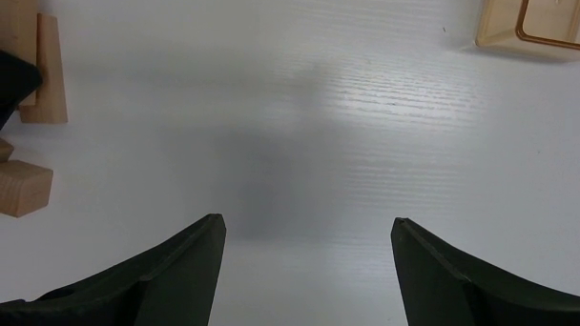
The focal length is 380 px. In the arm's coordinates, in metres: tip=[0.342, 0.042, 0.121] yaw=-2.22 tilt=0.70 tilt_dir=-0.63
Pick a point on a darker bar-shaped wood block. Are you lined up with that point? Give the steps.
Darker bar-shaped wood block: pixel (50, 110)
Going straight down, the gripper lands at: (310, 171)
Offset right in the picture: about -0.183 m
Offset up in the picture: about 0.048 m
Picture right, in the arm's axes = (cos(yaw), sin(yaw)) = (cos(-2.22), sin(-2.22)) = (-0.605, -0.797)
Picture up, in the arm's axes = (-sin(yaw), cos(yaw)) = (0.797, -0.605)
Move = offset right * picture right + offset up * picture up = -0.183 * (-0.605, -0.797) + 0.048 * (0.797, -0.605) = (0.149, 0.117) m
Goal = tip + move = (0.342, 0.042) + (0.149, 0.117) = (0.491, 0.159) m
Length of the move = sqrt(0.149^2 + 0.117^2) = 0.189 m
Lined up (within 0.02 m)? 0.189 >= 0.02, so no
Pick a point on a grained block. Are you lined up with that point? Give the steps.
Grained block: pixel (26, 181)
Going straight down, the gripper lands at: (310, 171)
Offset right in the picture: about -0.200 m
Offset up in the picture: about -0.001 m
Picture right, in the arm's axes = (cos(yaw), sin(yaw)) = (cos(-2.22), sin(-2.22)) = (-0.605, -0.797)
Picture up, in the arm's axes = (-sin(yaw), cos(yaw)) = (0.797, -0.605)
Move = offset right * picture right + offset up * picture up = -0.200 * (-0.605, -0.797) + (-0.001) * (0.797, -0.605) = (0.120, 0.160) m
Goal = tip + move = (0.342, 0.042) + (0.120, 0.160) = (0.462, 0.202) m
Length of the move = sqrt(0.120^2 + 0.160^2) = 0.200 m
Lined up (within 0.02 m)? 0.200 >= 0.02, so no
